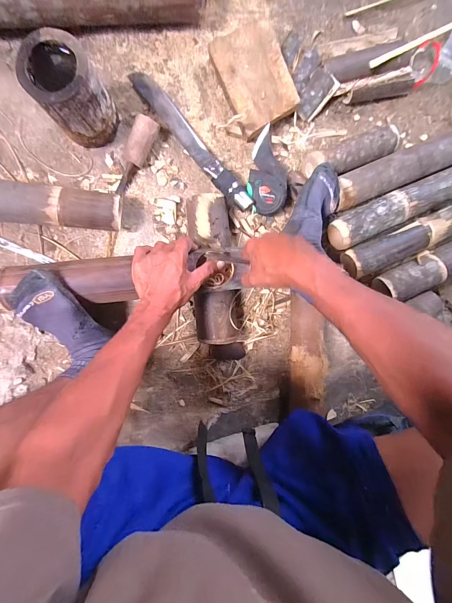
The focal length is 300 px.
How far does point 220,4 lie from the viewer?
21.83 inches

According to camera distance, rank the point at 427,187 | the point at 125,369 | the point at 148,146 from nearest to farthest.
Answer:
the point at 125,369 < the point at 148,146 < the point at 427,187

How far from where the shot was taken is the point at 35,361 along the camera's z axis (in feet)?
1.900

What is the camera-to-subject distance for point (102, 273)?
0.484 metres

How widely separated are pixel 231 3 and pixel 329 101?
25.8 cm

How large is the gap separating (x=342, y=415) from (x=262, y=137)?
607 mm

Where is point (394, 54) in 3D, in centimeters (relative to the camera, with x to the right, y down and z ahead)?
(33.2, -48.6, 58.1)

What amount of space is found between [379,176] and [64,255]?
2.027 feet

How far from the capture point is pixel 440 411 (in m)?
0.261

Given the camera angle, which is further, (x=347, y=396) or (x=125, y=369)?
(x=347, y=396)

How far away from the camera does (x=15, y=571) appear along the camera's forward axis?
0.190 meters

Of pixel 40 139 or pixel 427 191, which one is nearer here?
pixel 40 139

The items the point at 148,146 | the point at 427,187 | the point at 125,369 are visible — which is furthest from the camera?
the point at 427,187

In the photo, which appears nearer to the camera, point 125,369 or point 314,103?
point 125,369

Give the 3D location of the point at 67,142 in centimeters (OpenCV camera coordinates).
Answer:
(-29.1, -29.1, 54.2)

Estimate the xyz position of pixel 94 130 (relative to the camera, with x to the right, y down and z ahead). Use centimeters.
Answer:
(-22.0, -28.7, 49.6)

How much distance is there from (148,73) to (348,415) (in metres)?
0.807

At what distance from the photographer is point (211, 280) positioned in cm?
53.8

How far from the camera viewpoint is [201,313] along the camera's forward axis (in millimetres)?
567

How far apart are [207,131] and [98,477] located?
0.588 meters

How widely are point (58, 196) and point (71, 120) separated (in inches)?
4.52

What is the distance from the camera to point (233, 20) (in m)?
0.562

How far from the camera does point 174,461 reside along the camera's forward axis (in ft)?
1.443
